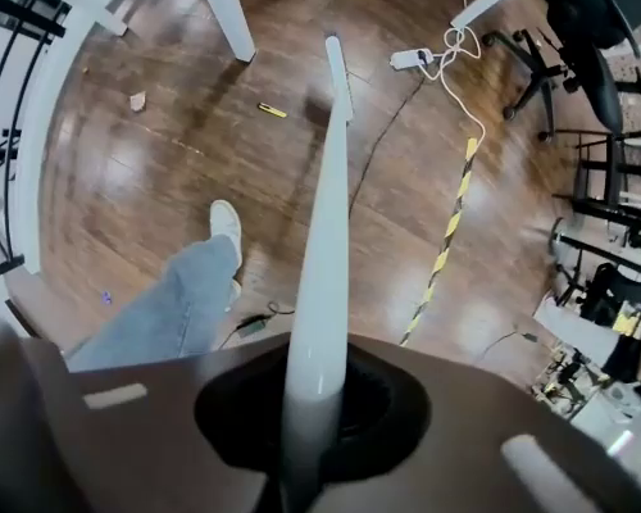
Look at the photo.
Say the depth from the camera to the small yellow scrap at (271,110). 53.2 centimetres
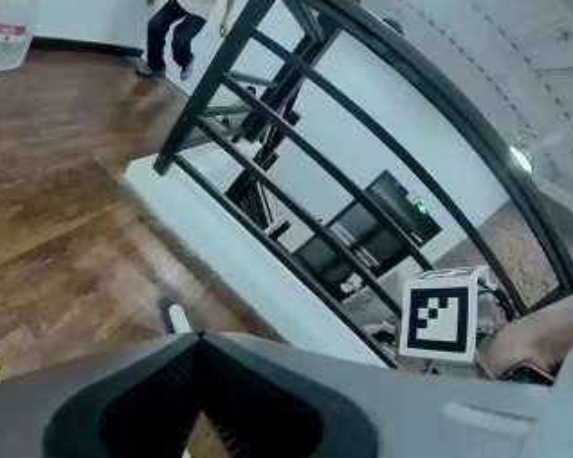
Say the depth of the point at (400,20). 426.8 centimetres
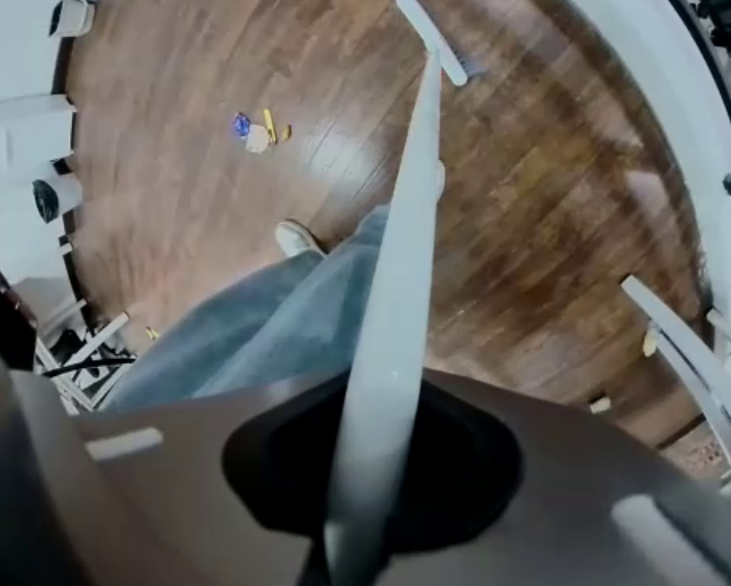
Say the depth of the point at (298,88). 48.1 centimetres
